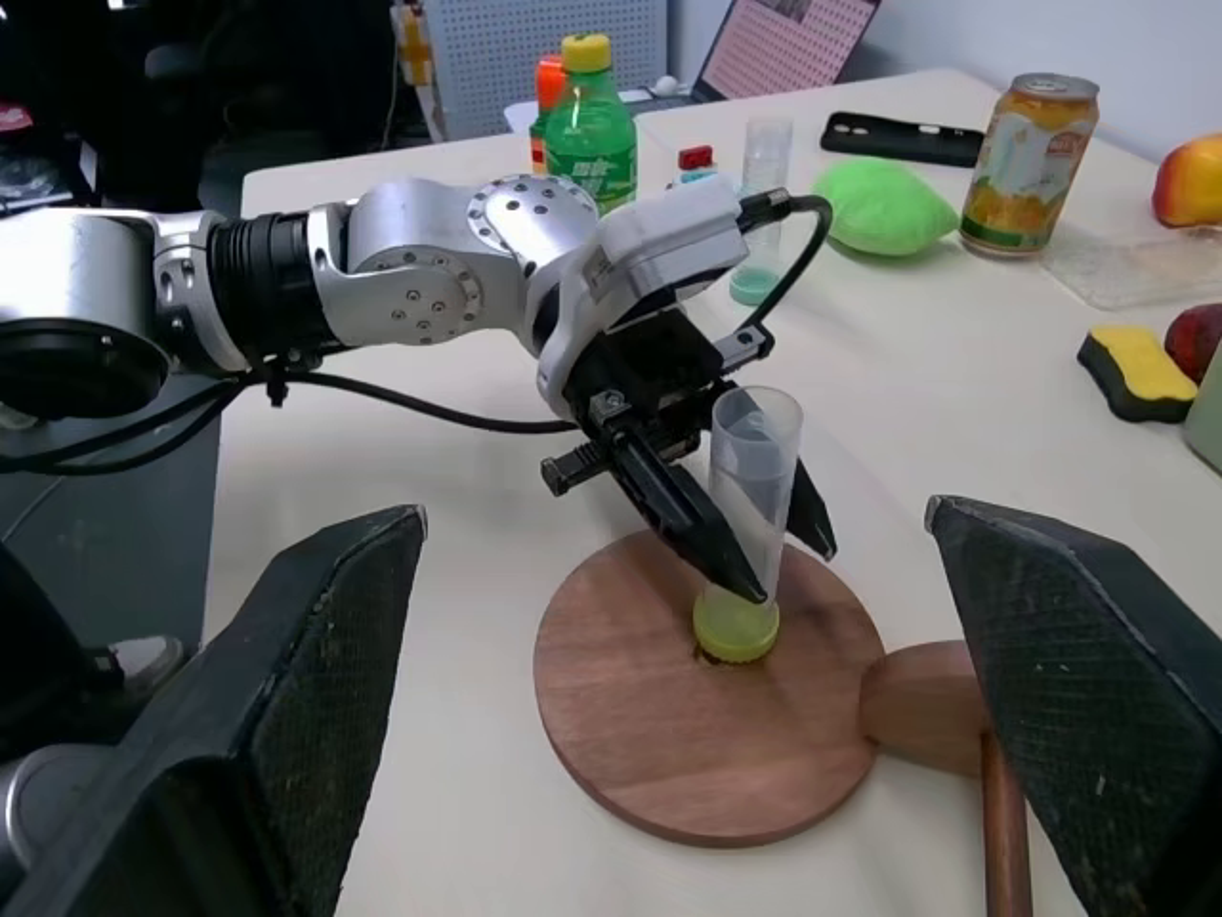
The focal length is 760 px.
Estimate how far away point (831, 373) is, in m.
0.46
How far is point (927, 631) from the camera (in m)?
0.32
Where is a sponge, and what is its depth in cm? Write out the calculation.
Position in the image: (1142, 383)
Opposite edges: (1094, 327), (1175, 423)
Size in pixels = √((1175 − 1094)² + (423 − 327)²) = 126 px
True size ≈ 7.5 cm
Distance from the camera = focal length × true size / size in pixels = 760 × 7.5 / 126 = 45.2 cm
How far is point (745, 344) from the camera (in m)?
0.30
